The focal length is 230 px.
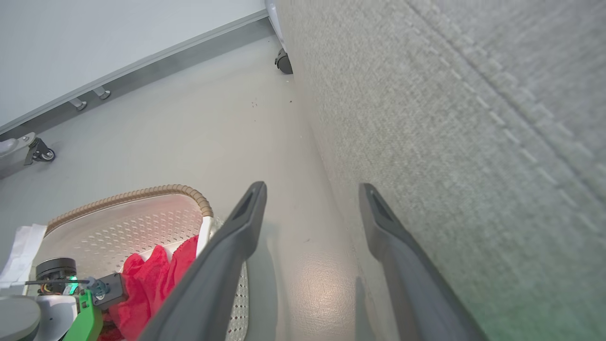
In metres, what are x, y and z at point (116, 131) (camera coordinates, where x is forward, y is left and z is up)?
(0.628, 0.515, 0.106)

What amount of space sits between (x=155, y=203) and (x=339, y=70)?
0.303 meters

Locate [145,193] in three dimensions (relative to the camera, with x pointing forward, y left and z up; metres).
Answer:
(0.302, 0.206, -0.032)

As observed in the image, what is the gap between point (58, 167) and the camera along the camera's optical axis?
0.610 metres

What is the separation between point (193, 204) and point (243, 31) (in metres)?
0.593

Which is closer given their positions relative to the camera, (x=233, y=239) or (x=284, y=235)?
(x=233, y=239)

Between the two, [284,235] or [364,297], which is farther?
[284,235]

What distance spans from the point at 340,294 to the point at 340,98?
0.963ft

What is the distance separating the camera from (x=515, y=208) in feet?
0.197

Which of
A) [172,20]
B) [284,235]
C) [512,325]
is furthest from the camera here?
[172,20]

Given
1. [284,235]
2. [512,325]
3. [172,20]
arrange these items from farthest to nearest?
1. [172,20]
2. [284,235]
3. [512,325]

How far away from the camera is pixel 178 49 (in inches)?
25.04

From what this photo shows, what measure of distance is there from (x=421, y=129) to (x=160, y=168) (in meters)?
0.574

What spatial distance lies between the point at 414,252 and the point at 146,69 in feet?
3.089

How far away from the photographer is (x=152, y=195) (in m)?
0.305

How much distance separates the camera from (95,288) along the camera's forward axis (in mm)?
261

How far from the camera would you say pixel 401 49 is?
9.3 centimetres

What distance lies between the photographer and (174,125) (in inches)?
23.04

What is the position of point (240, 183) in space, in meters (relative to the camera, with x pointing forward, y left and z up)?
(0.461, 0.123, -0.029)

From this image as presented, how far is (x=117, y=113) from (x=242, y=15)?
46.0 centimetres

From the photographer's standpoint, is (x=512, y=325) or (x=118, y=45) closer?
(x=512, y=325)

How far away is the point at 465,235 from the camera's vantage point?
0.074m

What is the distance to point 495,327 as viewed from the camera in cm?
6.6
